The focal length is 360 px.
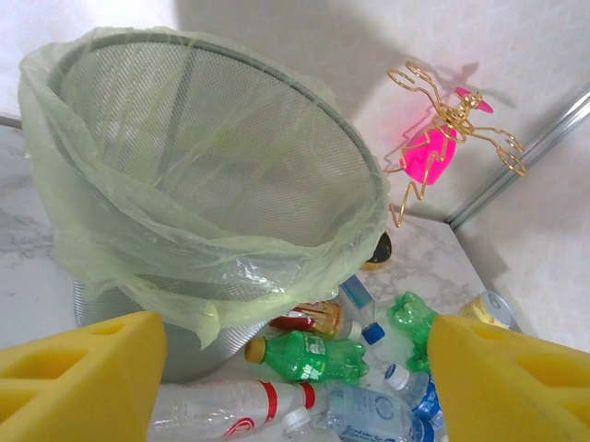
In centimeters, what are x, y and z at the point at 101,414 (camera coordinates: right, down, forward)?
(-3.6, 3.7, 6.7)

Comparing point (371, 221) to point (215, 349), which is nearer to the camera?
point (371, 221)

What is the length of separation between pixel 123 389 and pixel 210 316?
0.572ft

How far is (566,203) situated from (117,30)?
34.07 inches

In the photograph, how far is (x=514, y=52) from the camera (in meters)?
0.626

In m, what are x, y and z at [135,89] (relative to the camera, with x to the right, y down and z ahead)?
(-0.146, -0.120, 0.330)

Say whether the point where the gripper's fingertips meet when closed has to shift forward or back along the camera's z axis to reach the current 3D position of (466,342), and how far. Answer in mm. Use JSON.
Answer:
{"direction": "back", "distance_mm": 21}

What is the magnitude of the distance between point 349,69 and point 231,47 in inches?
11.07

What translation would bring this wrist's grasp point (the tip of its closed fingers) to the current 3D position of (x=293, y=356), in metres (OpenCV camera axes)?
(-0.001, 0.136, 0.339)

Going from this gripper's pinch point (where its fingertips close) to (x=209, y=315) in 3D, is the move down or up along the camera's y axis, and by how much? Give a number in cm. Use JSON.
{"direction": "down", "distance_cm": 3.5}

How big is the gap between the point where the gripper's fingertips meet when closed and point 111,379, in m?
0.045

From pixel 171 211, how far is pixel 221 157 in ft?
0.881

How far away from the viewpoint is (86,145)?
0.179 meters

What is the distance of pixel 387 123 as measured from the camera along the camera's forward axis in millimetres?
694

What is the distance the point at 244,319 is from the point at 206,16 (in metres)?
0.426

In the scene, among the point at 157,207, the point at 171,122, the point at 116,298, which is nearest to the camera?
the point at 157,207

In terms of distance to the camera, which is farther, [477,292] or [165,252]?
[477,292]

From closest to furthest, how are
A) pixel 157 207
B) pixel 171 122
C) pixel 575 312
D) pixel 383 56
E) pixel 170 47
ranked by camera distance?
pixel 157 207
pixel 170 47
pixel 171 122
pixel 383 56
pixel 575 312

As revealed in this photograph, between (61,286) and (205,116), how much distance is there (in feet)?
0.851

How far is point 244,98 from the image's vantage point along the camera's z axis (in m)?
0.394

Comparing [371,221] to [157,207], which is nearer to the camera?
[157,207]

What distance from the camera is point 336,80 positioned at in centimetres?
60.1

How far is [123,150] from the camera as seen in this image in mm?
370

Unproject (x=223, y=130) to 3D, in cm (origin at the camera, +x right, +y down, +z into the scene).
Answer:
(-8.1, -10.3, 41.6)

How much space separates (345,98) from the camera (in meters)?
0.632

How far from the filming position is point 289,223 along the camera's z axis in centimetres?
40.8

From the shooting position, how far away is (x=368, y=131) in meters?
0.699
